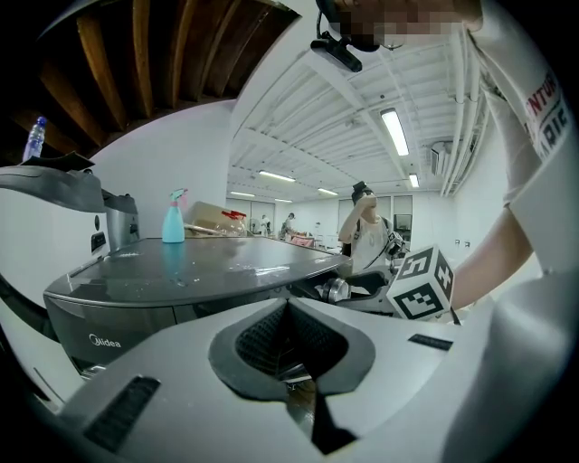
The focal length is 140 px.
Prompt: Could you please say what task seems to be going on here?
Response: Possibly demonstrating a task with a hand-held gripper

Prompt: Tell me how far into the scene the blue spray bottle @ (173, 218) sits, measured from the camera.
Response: 40 centimeters

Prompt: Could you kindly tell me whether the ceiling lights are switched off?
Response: No, they are on.

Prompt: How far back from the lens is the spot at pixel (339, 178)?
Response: 410 centimeters

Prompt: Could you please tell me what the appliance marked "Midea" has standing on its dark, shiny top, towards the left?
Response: A light blue spray bottle is standing on top of the appliance.

